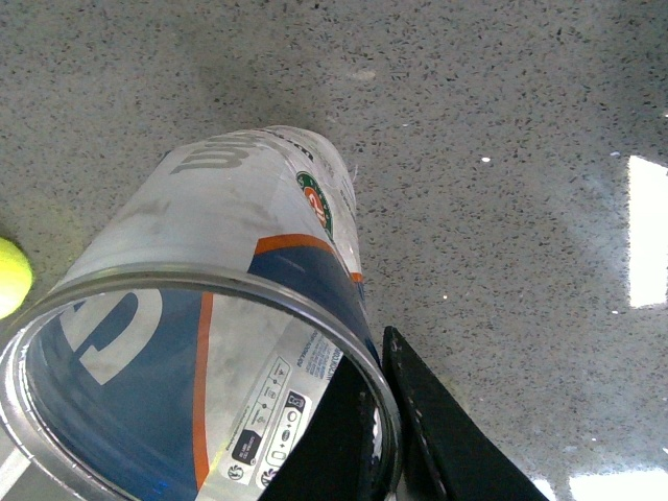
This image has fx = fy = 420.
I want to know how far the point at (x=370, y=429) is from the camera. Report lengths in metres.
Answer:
0.067 metres
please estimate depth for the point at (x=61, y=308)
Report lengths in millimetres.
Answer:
69 millimetres
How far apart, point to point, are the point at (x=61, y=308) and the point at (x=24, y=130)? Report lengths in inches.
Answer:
10.8 inches
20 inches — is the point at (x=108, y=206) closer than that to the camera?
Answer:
yep
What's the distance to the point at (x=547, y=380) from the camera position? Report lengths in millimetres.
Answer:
332 millimetres
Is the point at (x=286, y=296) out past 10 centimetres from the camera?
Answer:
nope
